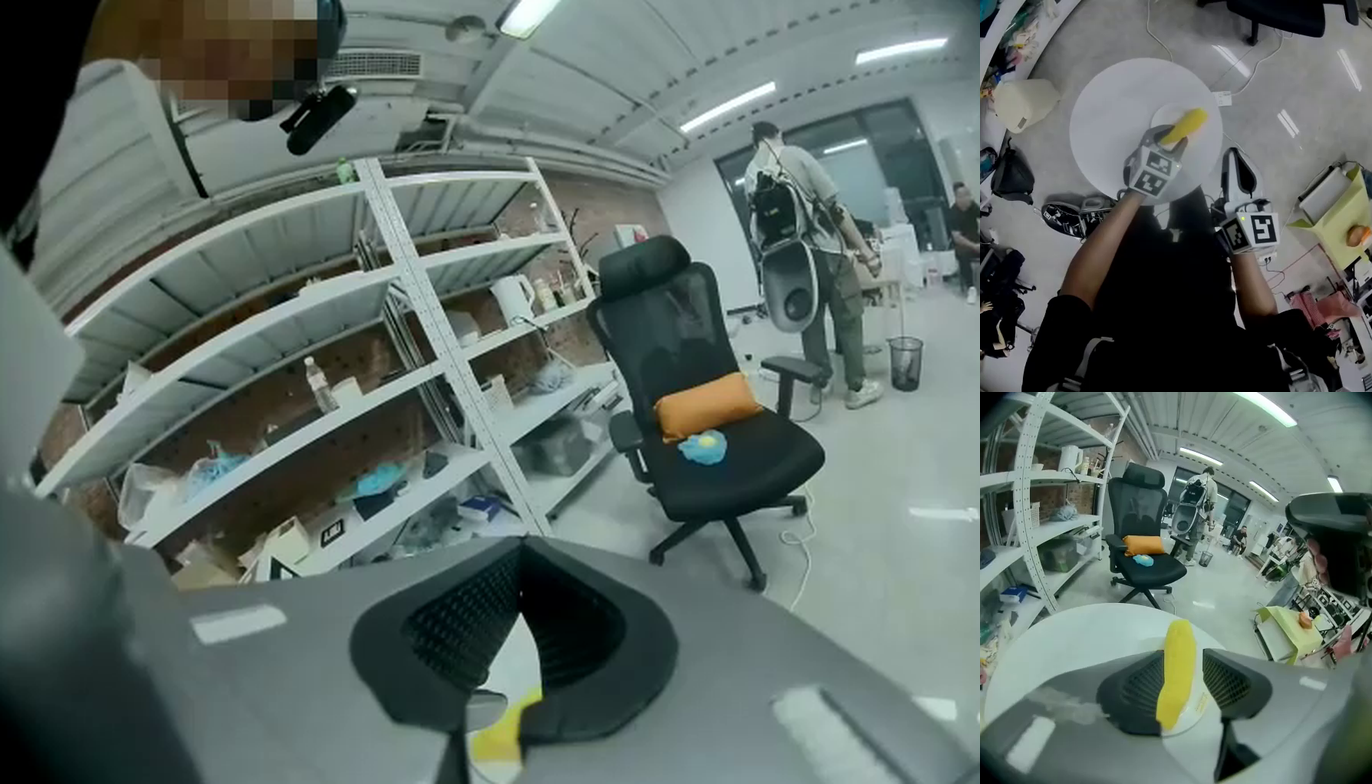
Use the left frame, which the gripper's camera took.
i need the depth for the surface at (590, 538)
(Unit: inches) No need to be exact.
43 inches
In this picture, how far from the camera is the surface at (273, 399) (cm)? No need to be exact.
128 centimeters
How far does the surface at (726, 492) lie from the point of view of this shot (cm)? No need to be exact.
48 centimeters
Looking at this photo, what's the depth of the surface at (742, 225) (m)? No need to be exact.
2.56 meters
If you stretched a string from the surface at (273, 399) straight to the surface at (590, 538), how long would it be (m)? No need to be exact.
1.76 meters
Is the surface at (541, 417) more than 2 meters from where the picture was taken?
no
